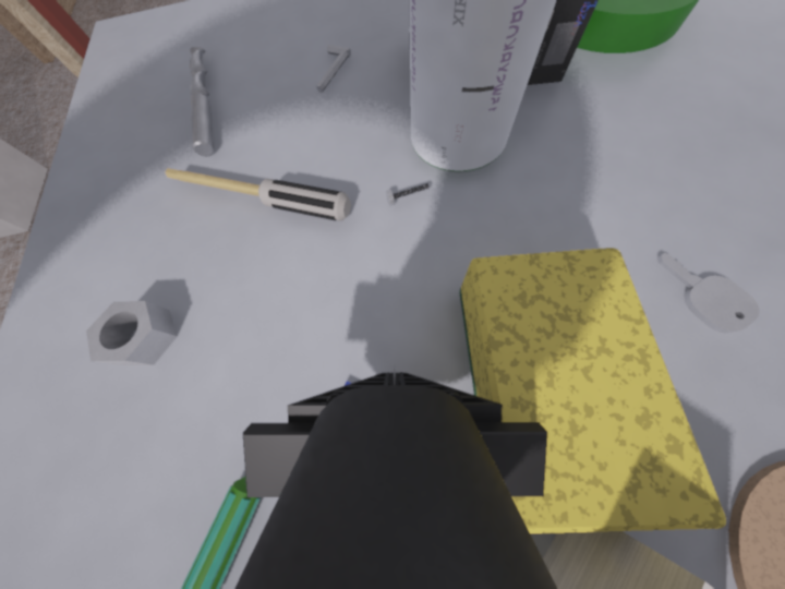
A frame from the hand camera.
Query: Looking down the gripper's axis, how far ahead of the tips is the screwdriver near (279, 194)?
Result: roughly 4.6 cm
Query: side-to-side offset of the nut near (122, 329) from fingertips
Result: 15.4 cm to the left
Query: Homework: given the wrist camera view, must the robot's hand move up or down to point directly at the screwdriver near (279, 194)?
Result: up
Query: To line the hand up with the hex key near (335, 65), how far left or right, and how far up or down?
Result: 4.9 cm to the left / 22.2 cm up
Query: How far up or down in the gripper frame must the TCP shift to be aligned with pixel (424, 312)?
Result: 3.1 cm up
